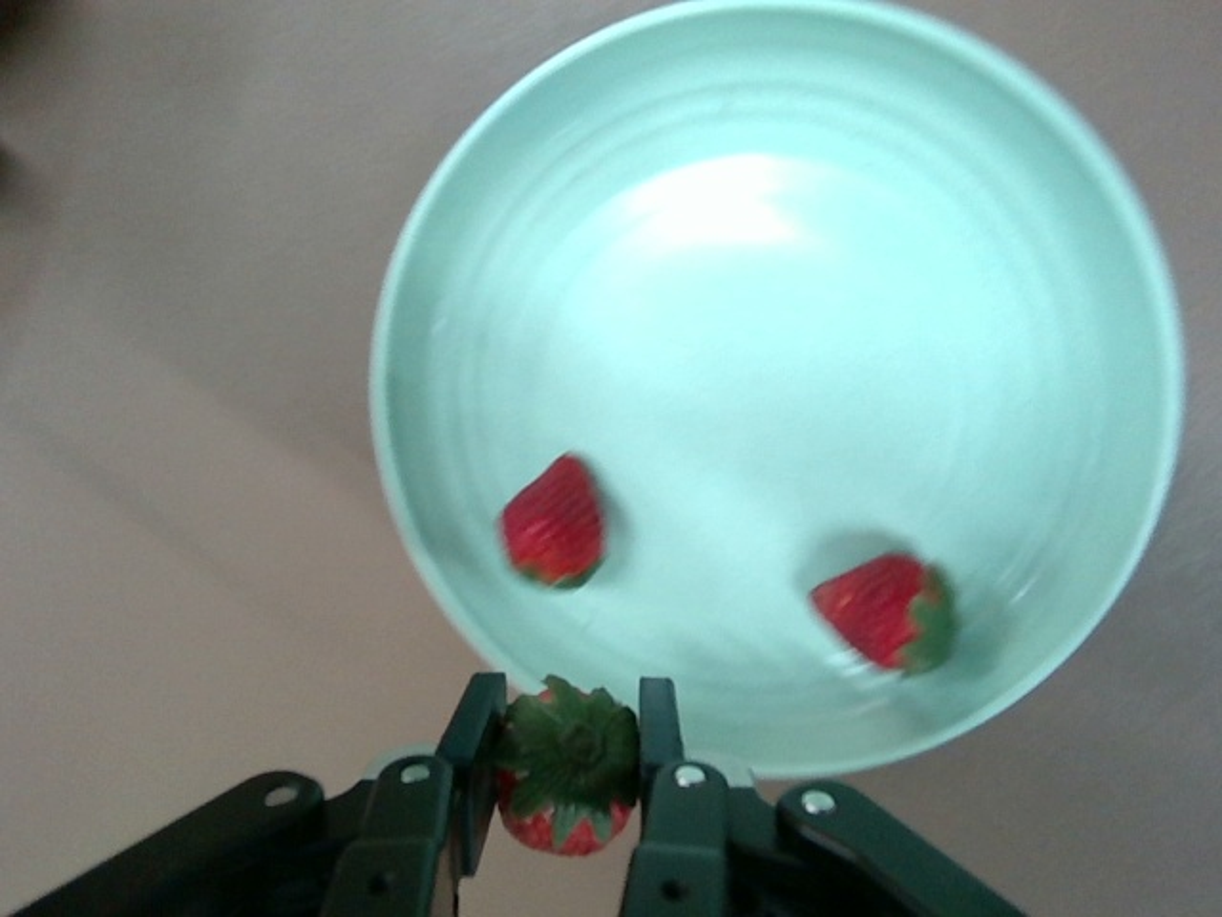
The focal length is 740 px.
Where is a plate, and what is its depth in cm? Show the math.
Pixel: (1070, 251)
Edge pixels: (406, 226), (1156, 522)
Size in the image = √((1156 - 406)² + (522 - 226)²) = 806 px
Real size ≈ 19.5 cm
Distance from the camera = focal length · real size / size in the image = 740 · 19.5 / 806 = 17.9 cm
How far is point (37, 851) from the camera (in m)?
0.354
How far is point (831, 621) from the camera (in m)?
0.201
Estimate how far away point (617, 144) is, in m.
0.188
